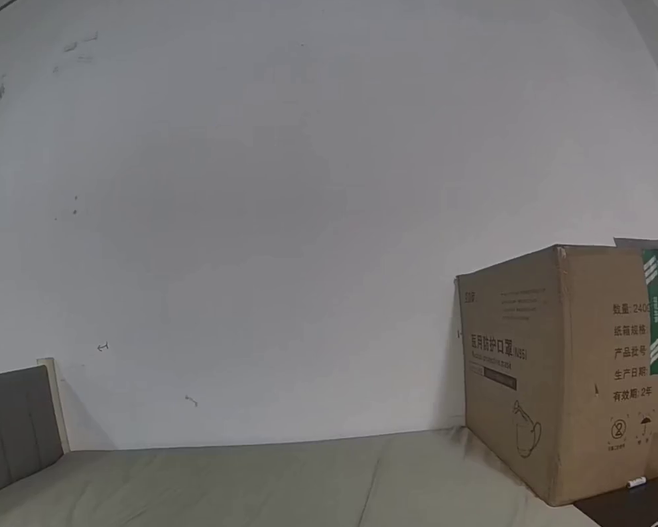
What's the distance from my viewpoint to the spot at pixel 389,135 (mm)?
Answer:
From where the picture was taken, the spot at pixel 389,135 is about 1297 mm away.
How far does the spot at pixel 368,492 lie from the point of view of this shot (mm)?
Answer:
From the lens, the spot at pixel 368,492 is about 716 mm away.
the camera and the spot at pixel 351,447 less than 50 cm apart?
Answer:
no
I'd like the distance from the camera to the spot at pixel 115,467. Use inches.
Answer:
From the lens, the spot at pixel 115,467 is about 36.9 in away.
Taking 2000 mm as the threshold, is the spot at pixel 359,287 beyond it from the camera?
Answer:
no
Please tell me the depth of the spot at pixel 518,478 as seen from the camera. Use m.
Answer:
Measured from the camera, the spot at pixel 518,478 is 0.690 m away.
